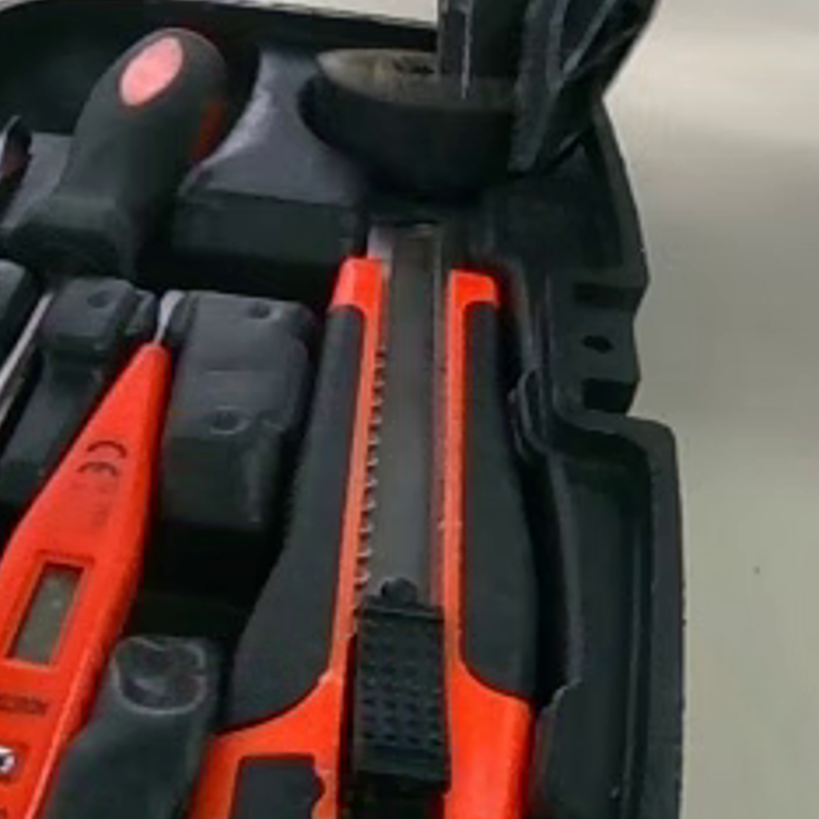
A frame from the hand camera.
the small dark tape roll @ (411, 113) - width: 4.4 centimeters
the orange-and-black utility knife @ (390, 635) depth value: 17.2 centimeters
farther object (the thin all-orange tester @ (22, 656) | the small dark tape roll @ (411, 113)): the small dark tape roll
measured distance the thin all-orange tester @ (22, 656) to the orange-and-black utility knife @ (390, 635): 4.4 centimeters
